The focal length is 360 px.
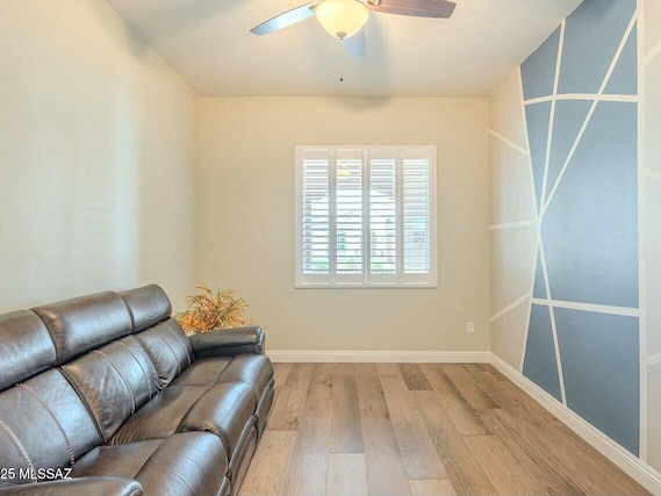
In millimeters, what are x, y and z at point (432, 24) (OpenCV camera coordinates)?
(792, -1721, 2733)

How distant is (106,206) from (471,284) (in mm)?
3636

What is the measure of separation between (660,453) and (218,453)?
2283 millimetres

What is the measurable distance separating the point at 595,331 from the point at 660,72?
159cm

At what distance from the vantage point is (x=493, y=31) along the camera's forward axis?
2.86 metres

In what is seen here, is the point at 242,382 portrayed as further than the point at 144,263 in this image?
No

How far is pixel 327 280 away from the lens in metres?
4.16

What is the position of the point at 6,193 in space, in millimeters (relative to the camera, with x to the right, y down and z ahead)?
(-1598, -270, 1833)

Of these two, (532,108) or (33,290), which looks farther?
(532,108)

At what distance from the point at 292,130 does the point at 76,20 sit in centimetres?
221

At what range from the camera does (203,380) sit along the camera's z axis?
7.63ft

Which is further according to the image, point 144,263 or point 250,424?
point 144,263

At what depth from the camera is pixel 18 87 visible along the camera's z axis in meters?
1.88

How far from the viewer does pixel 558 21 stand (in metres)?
2.71

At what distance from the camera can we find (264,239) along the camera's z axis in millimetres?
4209

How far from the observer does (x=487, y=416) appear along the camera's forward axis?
110 inches

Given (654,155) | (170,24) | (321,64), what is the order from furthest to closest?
(321,64)
(170,24)
(654,155)

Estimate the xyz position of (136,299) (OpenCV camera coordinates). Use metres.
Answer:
(-1.29, 0.34, 2.44)

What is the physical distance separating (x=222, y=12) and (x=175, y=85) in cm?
126

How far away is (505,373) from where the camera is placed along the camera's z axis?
3649mm

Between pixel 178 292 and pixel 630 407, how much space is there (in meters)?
3.77

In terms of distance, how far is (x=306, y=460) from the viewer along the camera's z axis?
2.26 m

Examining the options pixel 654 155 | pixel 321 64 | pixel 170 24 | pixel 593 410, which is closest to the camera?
pixel 654 155
